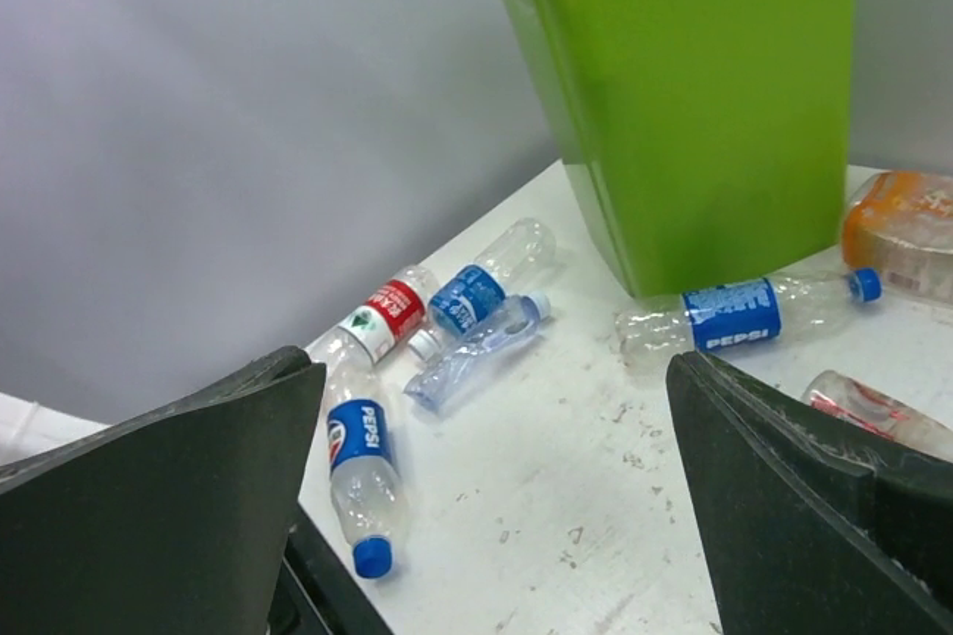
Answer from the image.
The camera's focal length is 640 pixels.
Input: what is distance between the dark red label at (394, 300) and the blue label at (732, 310)
Output: 37.7 centimeters
Input: What's the actual width across the blue label at (732, 310)?
Output: 5.2 centimeters
Input: Compute the real length of the blue label at (732, 310).
Output: 7.6 centimeters
Input: Seen from the camera, which is farther off, the dark red label at (394, 300) or the blue label at (732, 310)?
Output: The dark red label
